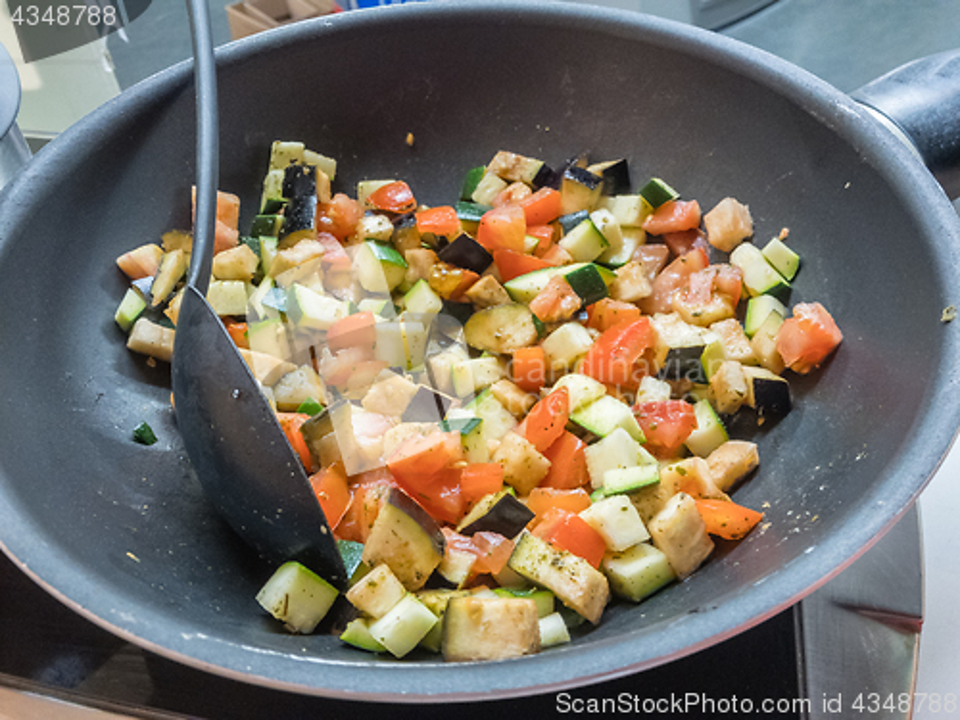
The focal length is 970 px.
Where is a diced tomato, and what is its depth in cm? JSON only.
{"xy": [425, 457], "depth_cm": 31.1}
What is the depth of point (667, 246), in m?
0.39
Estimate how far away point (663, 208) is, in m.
0.38
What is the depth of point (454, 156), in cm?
41.5
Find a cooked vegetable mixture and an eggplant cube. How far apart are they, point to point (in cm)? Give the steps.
Cooked vegetable mixture: pixel (496, 384), depth ≈ 35.0 cm
Eggplant cube: pixel (377, 592), depth ≈ 27.9 cm
Offset in the image plane ≈ 6.8 cm
Depth offset = 35.0 - 27.9 = 7.1 cm
Total distance = √(offset in the image plane² + depth offset²) = √(6.8² + 7.1²) = 9.8 cm
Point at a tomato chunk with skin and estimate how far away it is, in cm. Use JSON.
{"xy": [619, 352], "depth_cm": 34.7}
